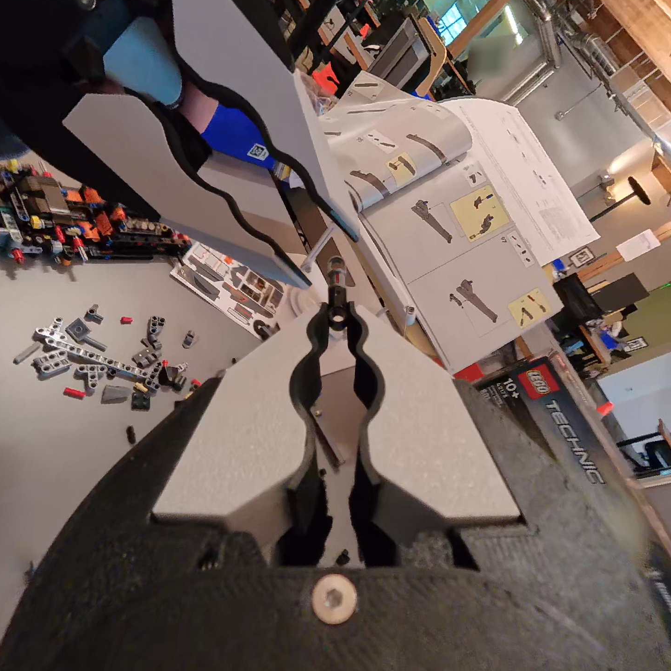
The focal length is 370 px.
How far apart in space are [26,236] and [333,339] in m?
0.410

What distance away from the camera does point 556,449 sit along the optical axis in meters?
0.511

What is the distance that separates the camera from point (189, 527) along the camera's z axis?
61 millimetres

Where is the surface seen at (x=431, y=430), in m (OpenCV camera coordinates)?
(0.021, 0.020, 0.079)

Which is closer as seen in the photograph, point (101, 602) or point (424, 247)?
point (101, 602)

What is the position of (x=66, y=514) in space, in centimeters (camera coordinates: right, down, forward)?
(-20.4, 13.6, 28.3)

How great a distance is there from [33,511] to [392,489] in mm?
323

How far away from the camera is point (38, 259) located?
0.362 metres

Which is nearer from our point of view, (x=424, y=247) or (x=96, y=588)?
(x=96, y=588)

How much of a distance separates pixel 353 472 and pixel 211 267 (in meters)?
0.343

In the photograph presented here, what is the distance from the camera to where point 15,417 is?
0.955ft

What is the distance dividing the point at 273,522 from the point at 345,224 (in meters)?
0.124

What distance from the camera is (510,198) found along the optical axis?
1.747 feet

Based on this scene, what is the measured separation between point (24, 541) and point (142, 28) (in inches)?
12.60

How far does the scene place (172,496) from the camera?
66 mm

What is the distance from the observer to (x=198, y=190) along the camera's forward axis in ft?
0.464

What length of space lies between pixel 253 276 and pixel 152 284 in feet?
0.523

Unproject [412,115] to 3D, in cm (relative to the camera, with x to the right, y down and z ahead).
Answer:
(10.8, -30.4, 52.1)

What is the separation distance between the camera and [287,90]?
13.6cm

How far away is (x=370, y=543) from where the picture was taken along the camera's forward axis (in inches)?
18.11
